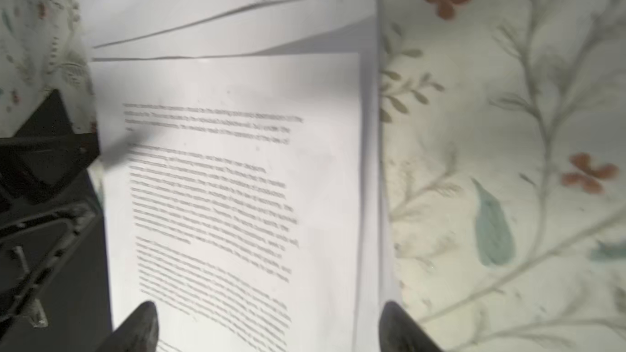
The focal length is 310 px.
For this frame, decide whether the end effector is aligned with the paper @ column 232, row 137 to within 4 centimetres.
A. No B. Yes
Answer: B. Yes
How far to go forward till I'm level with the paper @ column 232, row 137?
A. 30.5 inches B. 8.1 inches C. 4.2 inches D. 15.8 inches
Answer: C. 4.2 inches
